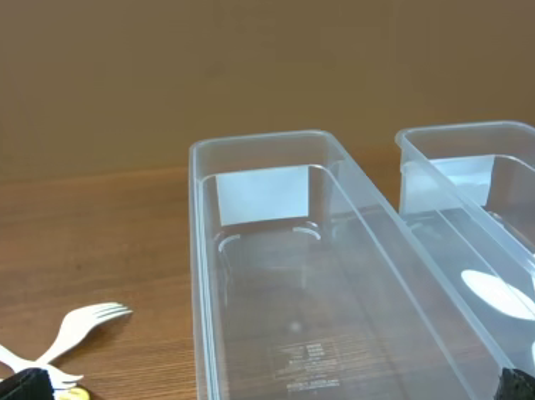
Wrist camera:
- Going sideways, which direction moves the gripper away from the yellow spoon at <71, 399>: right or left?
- right
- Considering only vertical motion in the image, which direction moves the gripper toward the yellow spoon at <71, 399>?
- down
